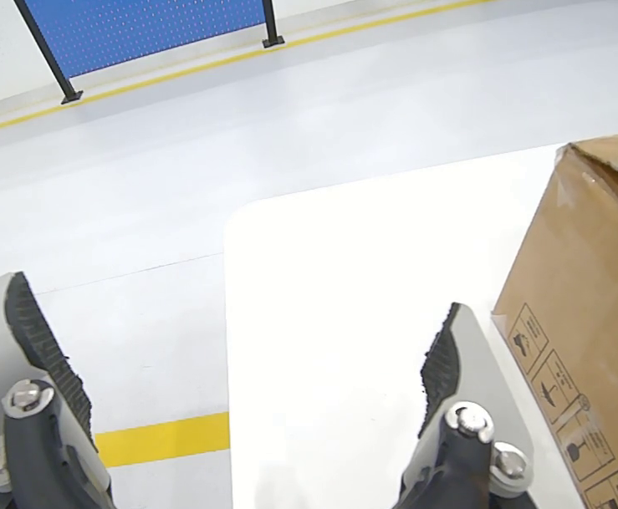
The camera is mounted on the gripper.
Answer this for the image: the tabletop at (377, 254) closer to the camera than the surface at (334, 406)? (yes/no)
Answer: no
